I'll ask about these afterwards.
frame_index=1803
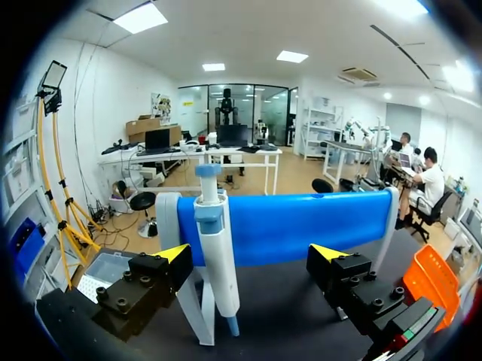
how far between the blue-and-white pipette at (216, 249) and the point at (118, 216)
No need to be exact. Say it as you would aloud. two hundred thirty-four centimetres
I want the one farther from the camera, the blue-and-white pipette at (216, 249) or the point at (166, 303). the blue-and-white pipette at (216, 249)
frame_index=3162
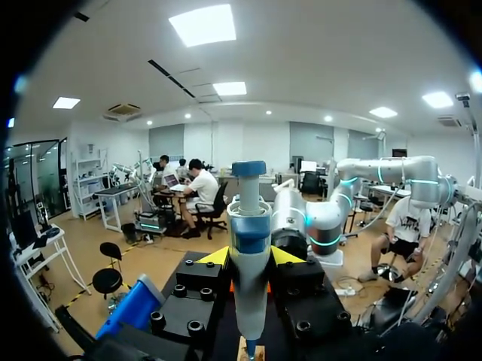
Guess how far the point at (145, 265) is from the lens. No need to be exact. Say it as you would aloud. one hundred fifty-two centimetres
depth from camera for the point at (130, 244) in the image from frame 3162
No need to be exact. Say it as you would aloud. one hundred eighty-eight centimetres
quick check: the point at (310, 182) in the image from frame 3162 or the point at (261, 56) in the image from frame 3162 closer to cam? the point at (261, 56) in the image from frame 3162
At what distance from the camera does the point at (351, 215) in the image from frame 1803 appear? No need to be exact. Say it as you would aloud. fifteen centimetres
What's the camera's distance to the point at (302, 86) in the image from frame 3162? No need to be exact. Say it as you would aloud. two hundred forty-six centimetres
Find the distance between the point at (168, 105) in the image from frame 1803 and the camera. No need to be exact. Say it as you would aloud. three hundred eighty-nine centimetres
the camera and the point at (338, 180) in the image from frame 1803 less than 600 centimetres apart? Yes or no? yes
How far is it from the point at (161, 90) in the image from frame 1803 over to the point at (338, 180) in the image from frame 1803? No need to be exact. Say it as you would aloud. four hundred eighty-eight centimetres
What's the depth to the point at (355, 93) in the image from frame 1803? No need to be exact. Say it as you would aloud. three hundred fifty-eight centimetres
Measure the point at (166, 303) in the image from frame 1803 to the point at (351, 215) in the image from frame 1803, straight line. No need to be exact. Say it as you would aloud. eighteen centimetres
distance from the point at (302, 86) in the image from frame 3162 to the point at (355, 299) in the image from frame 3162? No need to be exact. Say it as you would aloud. three hundred thirty-three centimetres
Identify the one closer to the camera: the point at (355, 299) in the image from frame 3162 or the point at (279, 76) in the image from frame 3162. the point at (355, 299) in the image from frame 3162
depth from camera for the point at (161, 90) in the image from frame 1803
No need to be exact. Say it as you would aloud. three hundred thirty-three centimetres
